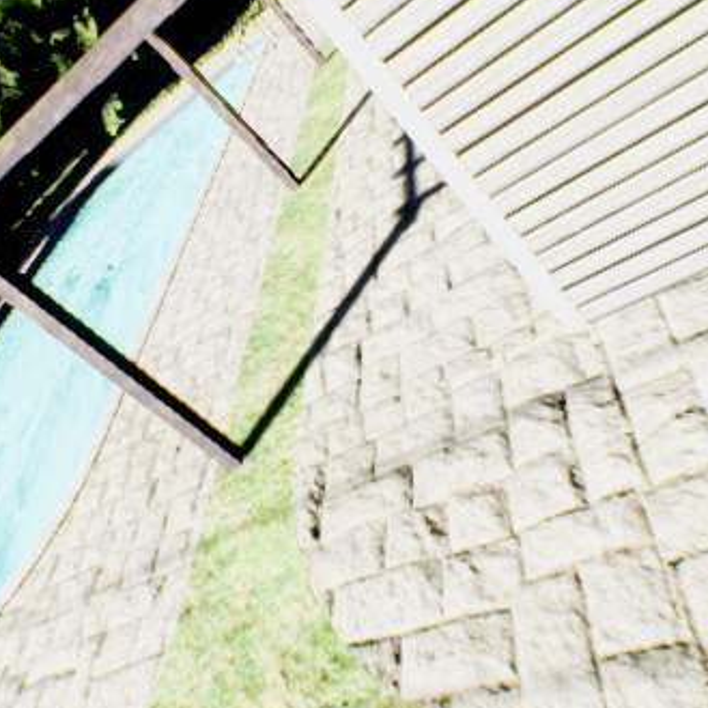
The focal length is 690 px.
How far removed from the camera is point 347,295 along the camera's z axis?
676cm

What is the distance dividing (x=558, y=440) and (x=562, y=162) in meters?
1.58

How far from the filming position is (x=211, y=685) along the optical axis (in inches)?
187

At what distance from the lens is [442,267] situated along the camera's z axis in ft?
19.7

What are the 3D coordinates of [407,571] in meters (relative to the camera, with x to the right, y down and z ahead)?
(0.30, 1.25, 4.28)

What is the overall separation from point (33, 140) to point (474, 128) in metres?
2.70

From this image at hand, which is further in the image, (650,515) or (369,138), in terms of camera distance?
(369,138)

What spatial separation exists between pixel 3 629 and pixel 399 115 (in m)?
6.58

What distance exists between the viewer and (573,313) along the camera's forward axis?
445cm

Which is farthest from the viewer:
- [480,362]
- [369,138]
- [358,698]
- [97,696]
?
[369,138]

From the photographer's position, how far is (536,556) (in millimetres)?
3814

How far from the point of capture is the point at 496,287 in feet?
17.6

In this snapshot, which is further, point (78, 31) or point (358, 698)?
point (78, 31)

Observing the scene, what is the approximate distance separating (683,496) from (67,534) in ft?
20.5

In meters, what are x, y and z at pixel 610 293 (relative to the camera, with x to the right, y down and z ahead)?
(1.55, -0.39, 4.35)

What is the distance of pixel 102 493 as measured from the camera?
7.55 metres

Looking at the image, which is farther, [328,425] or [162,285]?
[162,285]

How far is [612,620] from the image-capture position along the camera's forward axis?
3388 mm

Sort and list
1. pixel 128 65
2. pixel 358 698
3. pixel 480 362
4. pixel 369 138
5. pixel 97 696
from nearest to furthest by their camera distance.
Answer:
pixel 358 698 → pixel 480 362 → pixel 97 696 → pixel 369 138 → pixel 128 65

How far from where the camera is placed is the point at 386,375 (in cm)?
558

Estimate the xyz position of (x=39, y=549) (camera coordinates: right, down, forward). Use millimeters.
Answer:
(-3473, 2116, 7591)

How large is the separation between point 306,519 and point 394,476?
2.57 feet

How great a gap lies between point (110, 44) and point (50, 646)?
5.29 m
